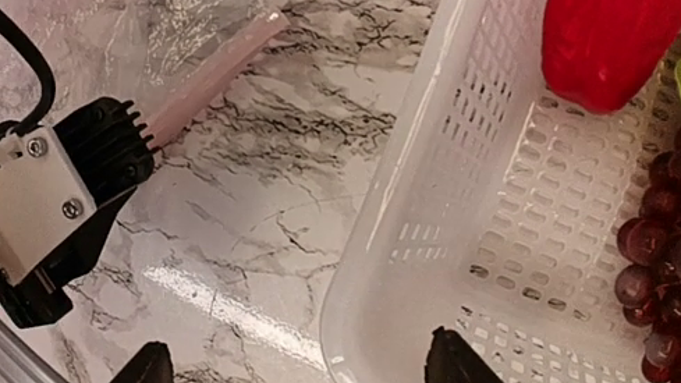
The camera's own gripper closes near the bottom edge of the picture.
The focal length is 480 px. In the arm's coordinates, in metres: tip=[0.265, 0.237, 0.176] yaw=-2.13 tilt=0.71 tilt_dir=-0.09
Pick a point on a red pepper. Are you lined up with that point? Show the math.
Red pepper: at (617, 10)
Going straight down, the gripper lands at: (363, 304)
Offset right in the picture ≈ 0.109 m
Offset up in the picture ≈ 0.107 m
Picture right, in the arm's axes = (cos(yaw), sin(yaw)) = (cos(-2.13), sin(-2.13)) = (-0.531, -0.848)
Picture up, in the arm's axes = (-sin(yaw), cos(yaw)) = (0.848, -0.531)
Move = offset right × picture right + offset up × picture up = 0.109 × (-0.531, -0.848) + 0.107 × (0.848, -0.531) = (0.033, -0.149) m
Target = tip + move = (0.265, 0.237) + (0.033, -0.149) = (0.298, 0.088) m
Distance to move = √(0.033² + (-0.149)²) = 0.153 m
Lined up (within 0.02 m)? 0.153 ≥ 0.02, so no
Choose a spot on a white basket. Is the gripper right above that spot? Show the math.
White basket: at (503, 191)
Going straight down, the gripper lands at: (363, 304)
Offset right in the picture ≈ 0.054 m
Offset up in the picture ≈ 0.036 m
Picture right, in the arm's axes = (cos(yaw), sin(yaw)) = (cos(-2.13), sin(-2.13)) = (-0.531, -0.848)
Picture up, in the arm's axes = (-sin(yaw), cos(yaw)) = (0.848, -0.531)
Move = offset right × picture right + offset up × picture up = 0.054 × (-0.531, -0.848) + 0.036 × (0.848, -0.531) = (0.002, -0.065) m
Target = tip + move = (0.265, 0.237) + (0.002, -0.065) = (0.267, 0.172) m
Distance to move = √(0.002² + (-0.065)²) = 0.065 m
Lined up (within 0.02 m)? 0.065 ≥ 0.02, so no
